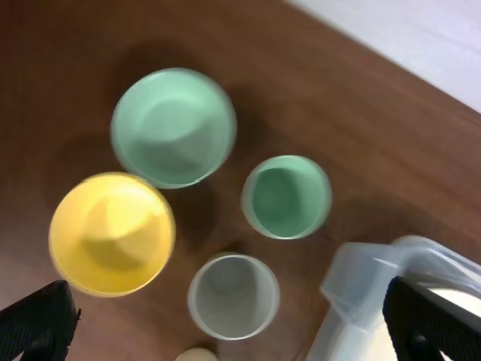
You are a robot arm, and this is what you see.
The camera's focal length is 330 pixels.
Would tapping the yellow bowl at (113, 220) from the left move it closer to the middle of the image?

Yes

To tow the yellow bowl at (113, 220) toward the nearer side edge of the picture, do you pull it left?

Yes

